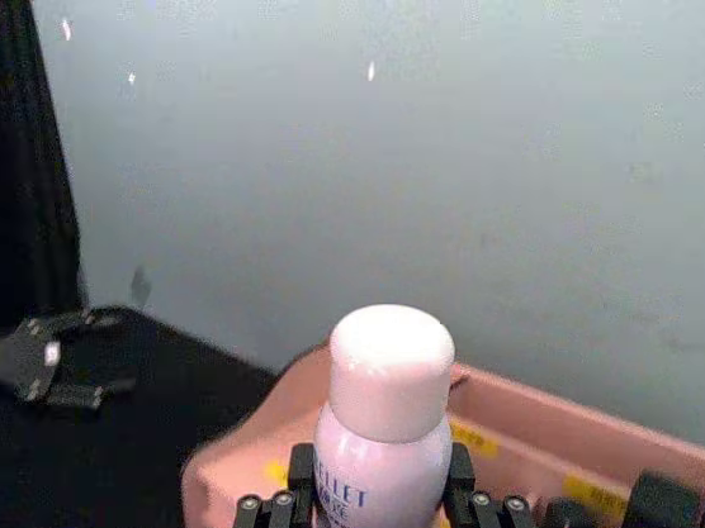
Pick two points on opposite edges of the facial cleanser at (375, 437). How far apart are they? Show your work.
Real size ≈ 3.8 cm
Edges: (315, 436), (450, 439)
Apparent size = √((450 - 315)² + (439 - 436)²) = 135 px
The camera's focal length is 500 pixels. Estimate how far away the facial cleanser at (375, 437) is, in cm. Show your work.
Depth = focal length · real size / apparent size = 500 · 3.8 / 135 = 14.1 cm
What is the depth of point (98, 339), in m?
0.745
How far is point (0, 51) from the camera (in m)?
0.814
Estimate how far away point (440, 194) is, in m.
0.452
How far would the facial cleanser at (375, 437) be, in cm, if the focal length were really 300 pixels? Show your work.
Depth = focal length · real size / apparent size = 300 · 3.8 / 135 = 8.4 cm
